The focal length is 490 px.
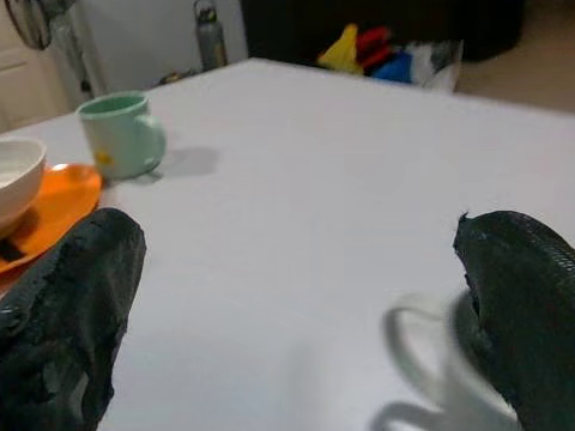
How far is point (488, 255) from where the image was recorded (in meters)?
0.09

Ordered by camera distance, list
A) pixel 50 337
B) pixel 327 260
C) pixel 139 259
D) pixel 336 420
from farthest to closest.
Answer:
pixel 327 260
pixel 336 420
pixel 139 259
pixel 50 337

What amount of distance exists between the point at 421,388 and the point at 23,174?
0.34 m

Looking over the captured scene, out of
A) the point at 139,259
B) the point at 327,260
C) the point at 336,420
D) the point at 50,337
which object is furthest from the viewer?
the point at 327,260

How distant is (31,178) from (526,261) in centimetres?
41.2

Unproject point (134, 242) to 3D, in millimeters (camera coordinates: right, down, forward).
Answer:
(-31, 5, 98)

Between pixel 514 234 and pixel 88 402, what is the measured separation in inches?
2.91

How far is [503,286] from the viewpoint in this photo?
8.5 cm

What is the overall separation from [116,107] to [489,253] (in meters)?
0.53

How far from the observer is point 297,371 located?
27.9 centimetres

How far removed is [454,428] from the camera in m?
0.24

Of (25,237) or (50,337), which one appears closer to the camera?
(50,337)

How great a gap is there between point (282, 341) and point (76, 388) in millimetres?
239

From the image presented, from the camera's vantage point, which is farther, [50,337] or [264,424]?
[264,424]

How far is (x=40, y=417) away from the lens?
6.2cm

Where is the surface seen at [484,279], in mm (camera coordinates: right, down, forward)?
(36, 12, 92)

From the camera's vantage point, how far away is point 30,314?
6.3cm

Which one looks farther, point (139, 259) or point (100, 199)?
point (100, 199)

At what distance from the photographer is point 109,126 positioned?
0.49m

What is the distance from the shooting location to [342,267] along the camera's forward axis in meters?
0.35

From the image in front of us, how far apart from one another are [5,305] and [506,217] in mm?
84

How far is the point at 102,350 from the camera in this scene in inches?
2.94

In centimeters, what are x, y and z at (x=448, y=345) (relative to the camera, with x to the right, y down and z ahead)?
(8.9, 7.2, 27.7)
